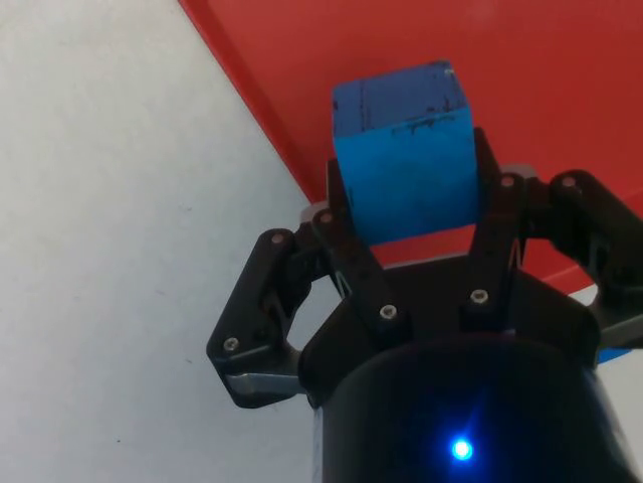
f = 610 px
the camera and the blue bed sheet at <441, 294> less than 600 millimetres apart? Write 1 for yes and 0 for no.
not in frame

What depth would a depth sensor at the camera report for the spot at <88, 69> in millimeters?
around 347 millimetres

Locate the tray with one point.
<544, 71>

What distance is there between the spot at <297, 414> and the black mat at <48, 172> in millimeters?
not in view

